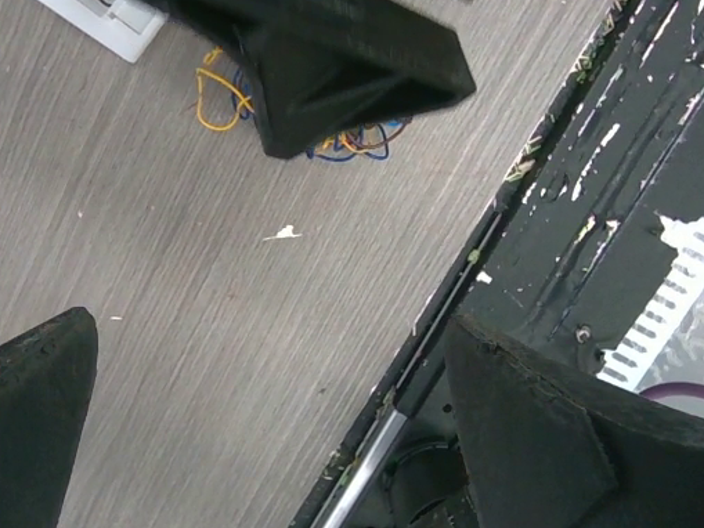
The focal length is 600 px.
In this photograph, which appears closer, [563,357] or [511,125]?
[511,125]

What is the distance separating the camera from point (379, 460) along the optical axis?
40.4 cm

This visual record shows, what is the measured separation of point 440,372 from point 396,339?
1.38 inches

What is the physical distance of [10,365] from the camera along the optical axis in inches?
3.79

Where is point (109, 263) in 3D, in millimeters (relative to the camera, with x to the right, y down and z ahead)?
(-151, 0, 358)

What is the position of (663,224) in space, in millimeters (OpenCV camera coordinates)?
(184, -24, 382)

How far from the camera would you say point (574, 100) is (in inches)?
14.31

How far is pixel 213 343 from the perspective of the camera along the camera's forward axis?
1.233 ft

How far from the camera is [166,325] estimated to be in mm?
370

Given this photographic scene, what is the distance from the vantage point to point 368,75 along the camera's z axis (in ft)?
0.57

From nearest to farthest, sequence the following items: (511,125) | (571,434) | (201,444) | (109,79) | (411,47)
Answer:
1. (571,434)
2. (411,47)
3. (109,79)
4. (511,125)
5. (201,444)

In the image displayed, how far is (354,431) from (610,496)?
0.33m

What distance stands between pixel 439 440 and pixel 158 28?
299mm

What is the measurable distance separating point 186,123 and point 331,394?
0.19m

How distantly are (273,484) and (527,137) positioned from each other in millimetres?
275

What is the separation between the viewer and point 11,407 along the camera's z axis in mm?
94

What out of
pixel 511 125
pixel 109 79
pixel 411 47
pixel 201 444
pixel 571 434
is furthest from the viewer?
pixel 201 444

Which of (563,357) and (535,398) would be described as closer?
(535,398)

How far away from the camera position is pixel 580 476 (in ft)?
0.28

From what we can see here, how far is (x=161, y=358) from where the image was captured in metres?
0.38

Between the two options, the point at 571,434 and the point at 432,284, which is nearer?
the point at 571,434

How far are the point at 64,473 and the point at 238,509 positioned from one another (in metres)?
0.31

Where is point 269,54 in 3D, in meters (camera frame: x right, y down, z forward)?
(-0.023, -0.057, 0.160)
